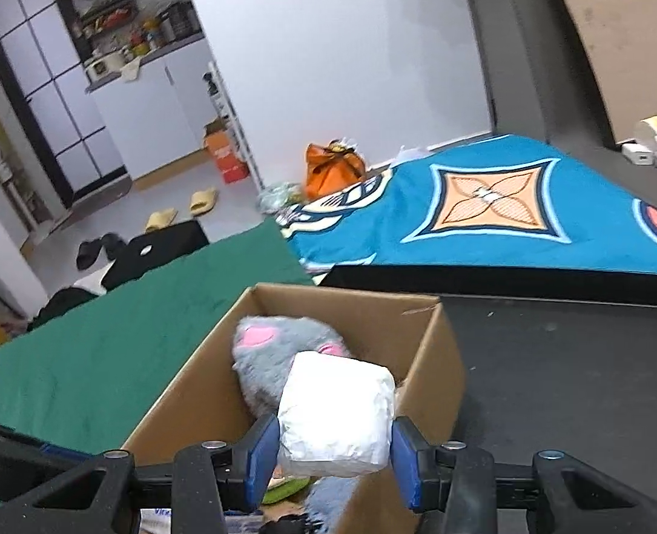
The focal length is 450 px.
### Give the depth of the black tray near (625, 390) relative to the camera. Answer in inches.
10.6 inches

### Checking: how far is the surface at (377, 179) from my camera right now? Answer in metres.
0.669 metres

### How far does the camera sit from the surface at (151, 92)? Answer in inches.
95.1 inches

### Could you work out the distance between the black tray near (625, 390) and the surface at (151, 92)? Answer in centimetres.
274.0 centimetres

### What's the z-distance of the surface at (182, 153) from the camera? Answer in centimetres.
266.3 centimetres

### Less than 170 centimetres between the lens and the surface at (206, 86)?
No

